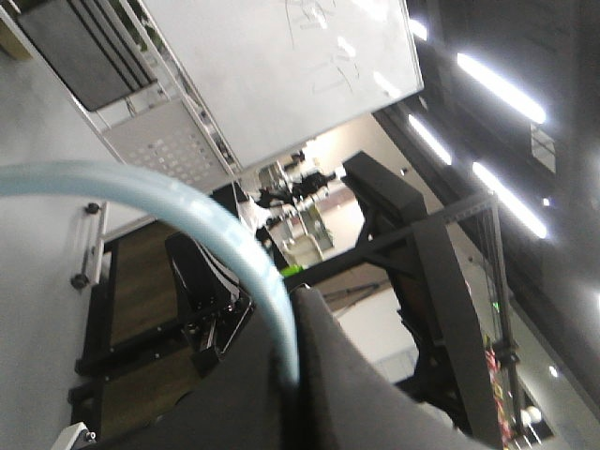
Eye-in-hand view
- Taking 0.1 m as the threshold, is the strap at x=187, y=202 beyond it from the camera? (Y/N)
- N
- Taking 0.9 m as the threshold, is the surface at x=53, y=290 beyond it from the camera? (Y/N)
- Y
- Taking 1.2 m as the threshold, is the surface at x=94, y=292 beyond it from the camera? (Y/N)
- Y
